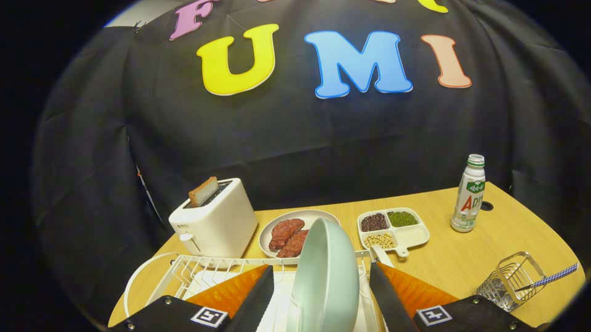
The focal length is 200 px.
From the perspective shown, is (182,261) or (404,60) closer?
(182,261)

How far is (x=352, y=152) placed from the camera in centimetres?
67.9

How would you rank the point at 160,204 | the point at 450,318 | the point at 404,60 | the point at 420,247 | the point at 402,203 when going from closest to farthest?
the point at 450,318 → the point at 420,247 → the point at 402,203 → the point at 404,60 → the point at 160,204

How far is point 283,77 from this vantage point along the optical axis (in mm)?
637

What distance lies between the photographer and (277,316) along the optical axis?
0.765 feet

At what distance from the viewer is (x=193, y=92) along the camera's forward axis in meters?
0.65

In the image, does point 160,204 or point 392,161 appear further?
point 160,204

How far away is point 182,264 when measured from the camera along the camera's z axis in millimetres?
349

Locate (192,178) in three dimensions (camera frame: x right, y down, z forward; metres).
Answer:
(-0.412, 0.046, 0.728)

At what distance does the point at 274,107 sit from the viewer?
26.07 inches

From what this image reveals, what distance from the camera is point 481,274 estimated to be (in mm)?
186

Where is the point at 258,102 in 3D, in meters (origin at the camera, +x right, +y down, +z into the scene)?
(-0.133, -0.252, 0.661)

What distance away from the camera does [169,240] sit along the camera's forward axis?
528 millimetres

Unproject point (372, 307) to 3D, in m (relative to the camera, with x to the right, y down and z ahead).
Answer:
(0.109, 0.245, 0.214)

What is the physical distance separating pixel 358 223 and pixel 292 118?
17.18 inches

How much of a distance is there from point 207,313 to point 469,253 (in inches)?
17.53

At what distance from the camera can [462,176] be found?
312mm

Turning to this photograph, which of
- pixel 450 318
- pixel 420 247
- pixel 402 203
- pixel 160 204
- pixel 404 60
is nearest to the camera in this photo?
pixel 450 318

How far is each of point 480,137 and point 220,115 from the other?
104.5 cm

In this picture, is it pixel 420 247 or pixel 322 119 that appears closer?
pixel 420 247

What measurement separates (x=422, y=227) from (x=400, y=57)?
674 millimetres

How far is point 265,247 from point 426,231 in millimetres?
362

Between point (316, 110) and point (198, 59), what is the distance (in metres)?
0.54
